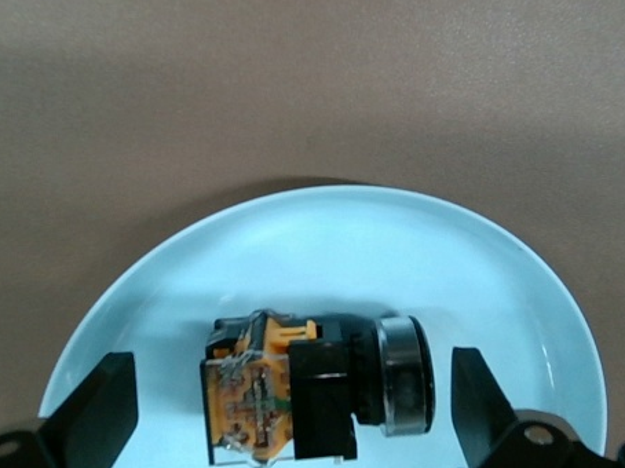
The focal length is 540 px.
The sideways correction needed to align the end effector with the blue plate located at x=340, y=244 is 1.4 cm right.
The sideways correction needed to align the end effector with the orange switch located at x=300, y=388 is 0.2 cm right.
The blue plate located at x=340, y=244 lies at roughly 17.5 cm from the camera.
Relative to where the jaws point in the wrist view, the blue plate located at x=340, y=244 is 3.3 cm up.
